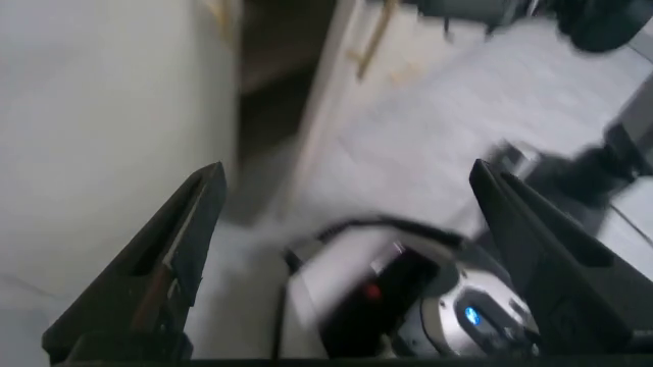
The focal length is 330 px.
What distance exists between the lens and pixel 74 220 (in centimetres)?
50.4

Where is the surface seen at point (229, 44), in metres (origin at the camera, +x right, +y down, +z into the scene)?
(-0.133, -0.195, 0.449)

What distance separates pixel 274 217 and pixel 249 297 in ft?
0.686

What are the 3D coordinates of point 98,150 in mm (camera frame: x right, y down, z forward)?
(-296, -48, 425)

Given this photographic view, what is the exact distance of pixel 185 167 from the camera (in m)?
0.614

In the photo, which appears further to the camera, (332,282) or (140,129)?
(332,282)

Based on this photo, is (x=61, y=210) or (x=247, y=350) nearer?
(x=61, y=210)

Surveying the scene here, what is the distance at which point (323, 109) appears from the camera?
2.062ft

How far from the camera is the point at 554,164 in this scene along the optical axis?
60.6 cm

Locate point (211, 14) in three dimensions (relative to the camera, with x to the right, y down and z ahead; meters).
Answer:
(-0.136, -0.204, 0.389)

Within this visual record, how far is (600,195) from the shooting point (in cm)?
54.1

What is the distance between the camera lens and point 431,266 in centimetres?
78.0

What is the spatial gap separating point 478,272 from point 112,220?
61.0cm

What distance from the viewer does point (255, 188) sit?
884 mm

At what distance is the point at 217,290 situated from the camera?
0.765m

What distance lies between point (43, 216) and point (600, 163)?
2.729ft

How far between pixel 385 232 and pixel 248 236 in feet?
1.114

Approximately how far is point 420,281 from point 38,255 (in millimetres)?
714

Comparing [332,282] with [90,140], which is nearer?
[90,140]

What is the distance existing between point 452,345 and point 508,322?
3.44 inches

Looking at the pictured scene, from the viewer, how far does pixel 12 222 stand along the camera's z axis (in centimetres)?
41.2
